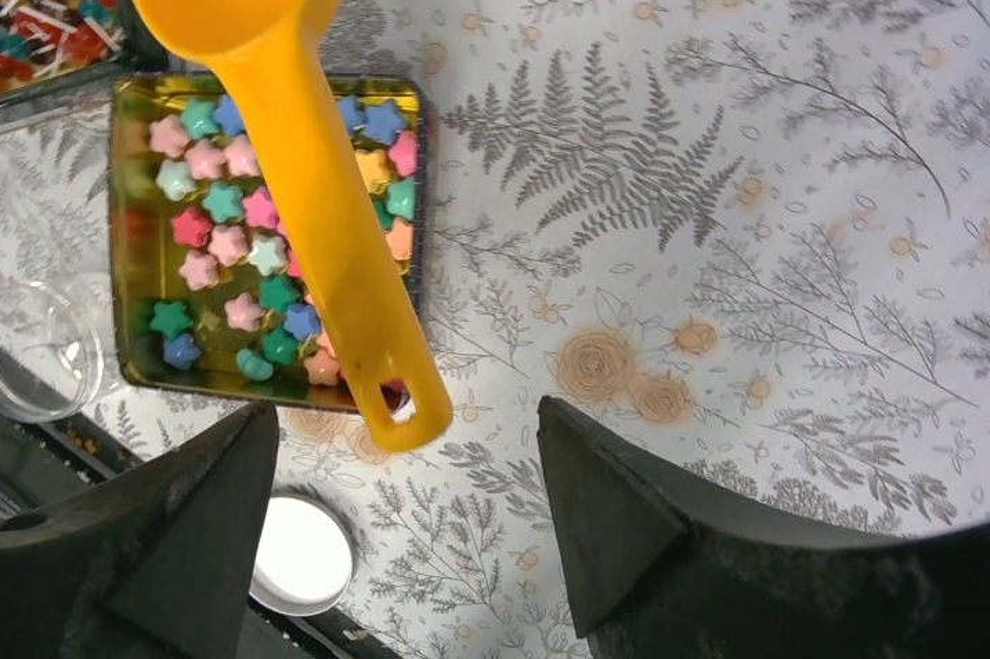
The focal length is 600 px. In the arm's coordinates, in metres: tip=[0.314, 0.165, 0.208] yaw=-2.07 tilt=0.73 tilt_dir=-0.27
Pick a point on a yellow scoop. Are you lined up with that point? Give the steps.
Yellow scoop: pixel (250, 36)
Where the gripper would land, going straight down: (411, 399)
Offset right in the image ≈ -0.039 m
Offset up in the image ≈ 0.090 m
Image right, in the arm's axes = (cos(yaw), sin(yaw)) = (cos(-2.07), sin(-2.07)) = (-0.479, -0.878)
Image up, in the arm's axes = (-sin(yaw), cos(yaw)) = (0.878, -0.479)
Move = offset right × image right + offset up × image up = -0.039 × (-0.479, -0.878) + 0.090 × (0.878, -0.479) = (0.098, -0.009) m
Goal = tip + move = (0.314, 0.165) + (0.098, -0.009) = (0.412, 0.156) m
Distance to move = √(0.098² + (-0.009)²) = 0.098 m
Lined up (within 0.02 m)? 0.098 ≥ 0.02, so no
